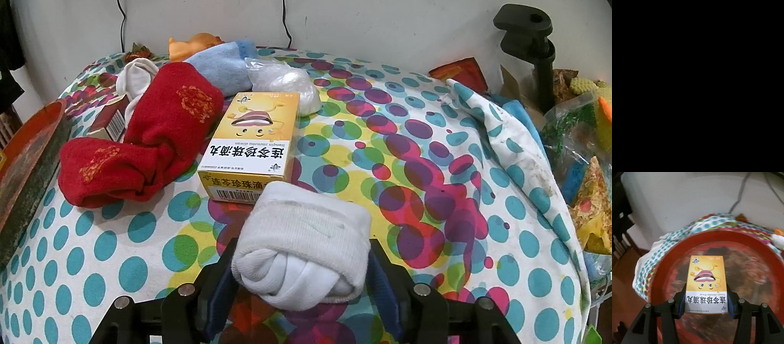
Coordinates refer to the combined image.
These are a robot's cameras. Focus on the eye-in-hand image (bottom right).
Width across the yellow medicine box at (706, 281), please.
5 cm
farther from camera: the yellow medicine box at (706, 281) or the round red tray at (773, 264)?
Options: the yellow medicine box | the round red tray
the round red tray
What is the Euclidean distance between the round red tray at (773, 264) and the yellow medicine box at (706, 281)?
Options: 20 cm | 30 cm
20 cm
